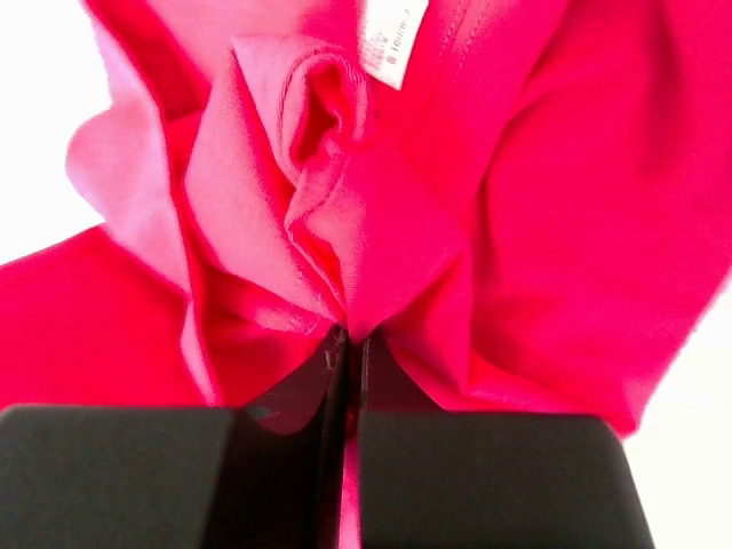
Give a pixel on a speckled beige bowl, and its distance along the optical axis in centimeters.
not in the image

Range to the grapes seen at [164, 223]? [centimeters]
grapes not visible

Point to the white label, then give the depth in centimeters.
[395, 40], 12.0 centimeters

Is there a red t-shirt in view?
yep

